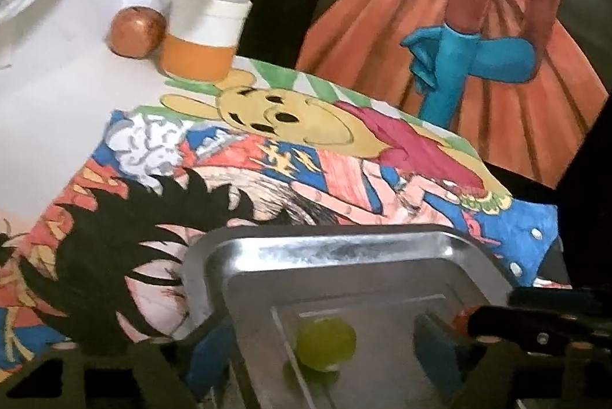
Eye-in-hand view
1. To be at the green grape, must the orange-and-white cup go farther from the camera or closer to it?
Closer
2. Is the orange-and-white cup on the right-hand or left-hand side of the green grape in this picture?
Left
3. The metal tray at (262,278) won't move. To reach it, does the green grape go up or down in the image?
Up
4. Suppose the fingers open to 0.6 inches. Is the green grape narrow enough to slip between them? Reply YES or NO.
NO
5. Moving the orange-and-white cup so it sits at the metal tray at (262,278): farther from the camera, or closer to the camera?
Closer
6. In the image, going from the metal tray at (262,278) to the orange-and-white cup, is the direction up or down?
Up
